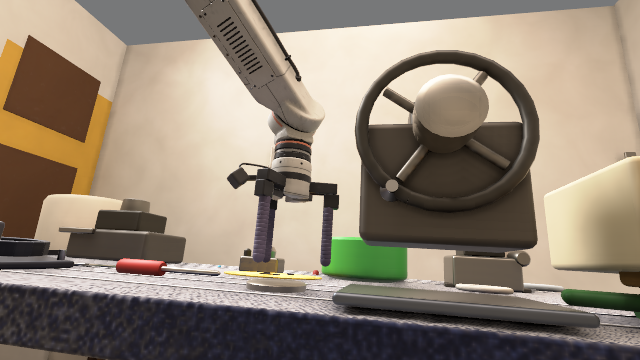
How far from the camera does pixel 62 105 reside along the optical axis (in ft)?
6.981

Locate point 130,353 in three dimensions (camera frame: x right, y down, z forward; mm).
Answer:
(-178, 163, 299)

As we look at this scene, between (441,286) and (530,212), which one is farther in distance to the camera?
(441,286)

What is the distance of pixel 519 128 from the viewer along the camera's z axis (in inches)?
13.55

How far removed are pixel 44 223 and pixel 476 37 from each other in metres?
2.582

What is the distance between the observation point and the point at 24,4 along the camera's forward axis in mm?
1902

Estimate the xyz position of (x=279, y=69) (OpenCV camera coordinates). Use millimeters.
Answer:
(-63, -171, 490)

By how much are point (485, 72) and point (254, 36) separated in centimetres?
31.5

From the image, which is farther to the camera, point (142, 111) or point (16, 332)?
point (142, 111)

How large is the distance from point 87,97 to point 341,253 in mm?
2394

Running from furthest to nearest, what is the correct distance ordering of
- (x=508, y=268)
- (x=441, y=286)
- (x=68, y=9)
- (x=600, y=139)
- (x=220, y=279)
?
(x=68, y=9), (x=600, y=139), (x=441, y=286), (x=508, y=268), (x=220, y=279)

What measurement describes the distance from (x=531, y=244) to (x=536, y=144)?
0.334 feet

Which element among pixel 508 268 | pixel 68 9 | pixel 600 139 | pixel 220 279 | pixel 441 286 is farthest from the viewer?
pixel 68 9

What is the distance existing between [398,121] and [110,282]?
1.861 m

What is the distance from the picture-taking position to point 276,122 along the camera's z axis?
0.539m

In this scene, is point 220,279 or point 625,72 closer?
point 220,279

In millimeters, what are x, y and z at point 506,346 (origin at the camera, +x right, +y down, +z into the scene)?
(144, 128, 245)

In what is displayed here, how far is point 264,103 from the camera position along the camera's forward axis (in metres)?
0.528

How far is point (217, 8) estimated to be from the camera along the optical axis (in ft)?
1.467

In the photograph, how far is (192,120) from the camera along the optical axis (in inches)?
91.94

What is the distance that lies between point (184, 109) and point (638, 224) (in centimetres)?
252.4

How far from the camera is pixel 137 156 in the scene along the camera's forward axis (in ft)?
7.688

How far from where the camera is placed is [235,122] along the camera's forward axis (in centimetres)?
226.1
